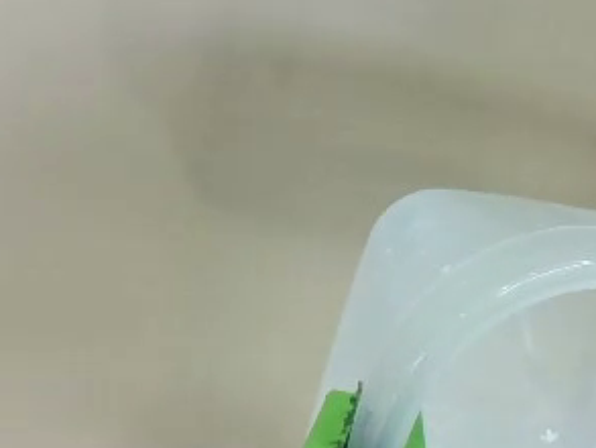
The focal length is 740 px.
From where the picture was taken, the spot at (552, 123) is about 358 millimetres away.
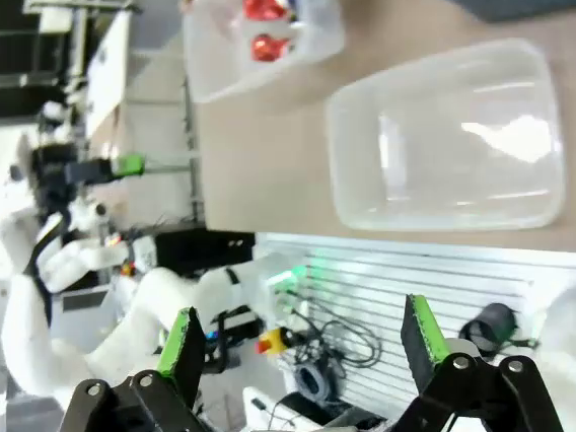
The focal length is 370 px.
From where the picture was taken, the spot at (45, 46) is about 5027 millimetres away.
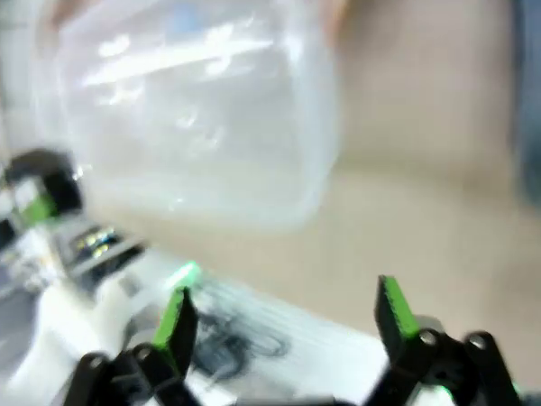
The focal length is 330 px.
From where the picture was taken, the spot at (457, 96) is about 280 millimetres away.
